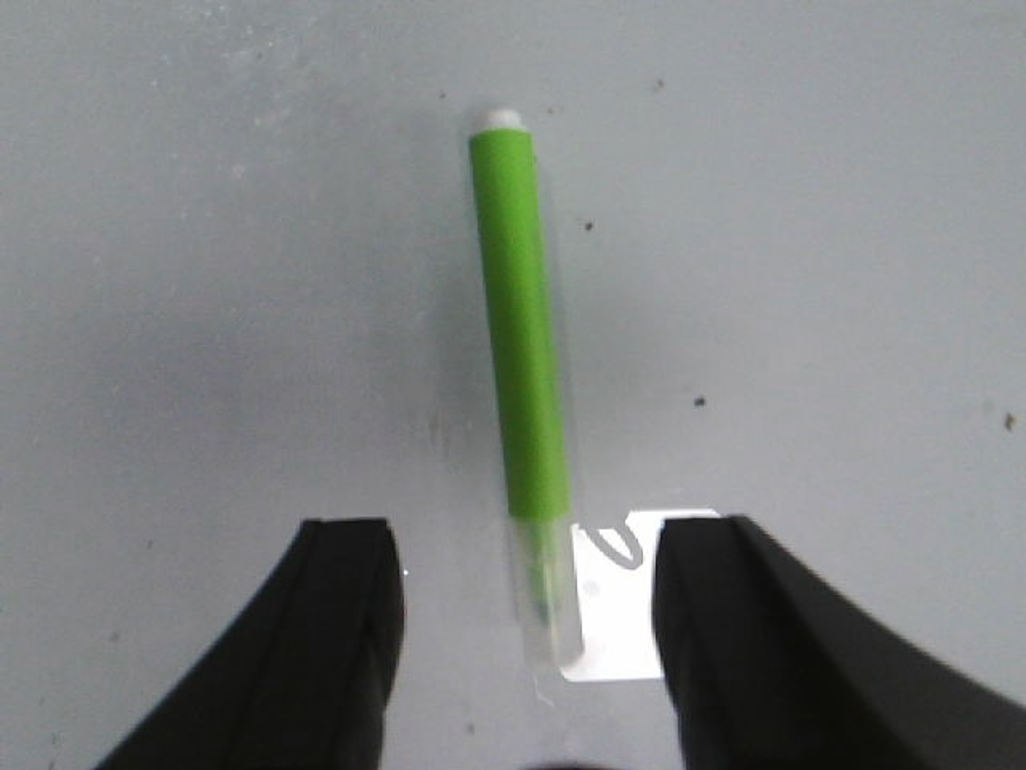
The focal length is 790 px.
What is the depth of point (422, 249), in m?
0.213
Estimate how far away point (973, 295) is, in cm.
21.7
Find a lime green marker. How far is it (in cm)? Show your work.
Location: (525, 361)
Edge pixels: (498, 111), (552, 619)
Size in pixels = √((552 - 498)² + (619 - 111)²) = 511 px
True size ≈ 13.8 cm
Depth = focal length × true size / size in pixels = 790 × 13.8 / 511 = 21.3 cm
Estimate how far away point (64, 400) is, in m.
0.210
